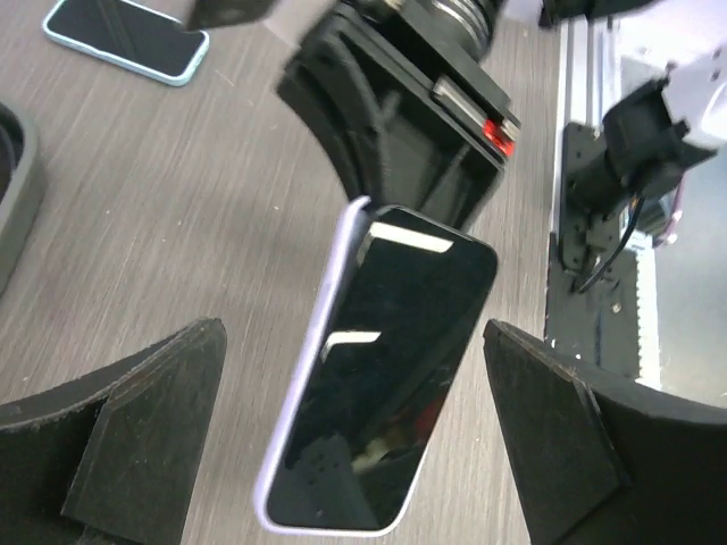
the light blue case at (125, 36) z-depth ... 18 in.
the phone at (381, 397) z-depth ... 8 in.
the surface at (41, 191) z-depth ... 15 in.
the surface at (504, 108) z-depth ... 8 in.
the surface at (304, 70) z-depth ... 7 in.
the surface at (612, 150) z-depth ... 16 in.
